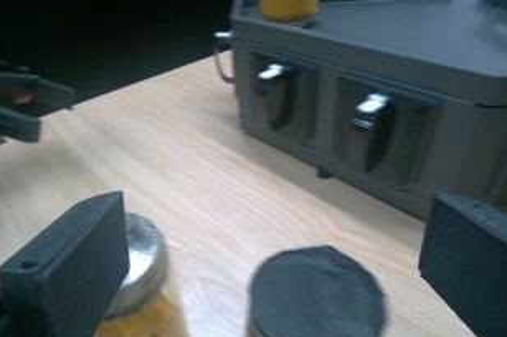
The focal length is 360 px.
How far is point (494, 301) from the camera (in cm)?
7.6
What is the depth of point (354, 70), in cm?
29.0
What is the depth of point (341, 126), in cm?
32.3
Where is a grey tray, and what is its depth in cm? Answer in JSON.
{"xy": [430, 70], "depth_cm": 24.4}
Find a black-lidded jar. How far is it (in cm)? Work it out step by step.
Position in the image: (319, 309)
Endpoints: (248, 314), (385, 314)
Size in the image = 385 − 248 = 137 px
True size ≈ 5.2 cm
Distance from the camera = focal length × true size / size in the image = 360 × 5.2 / 137 = 13.7 cm
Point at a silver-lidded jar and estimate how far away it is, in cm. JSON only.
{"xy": [136, 318], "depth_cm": 17.1}
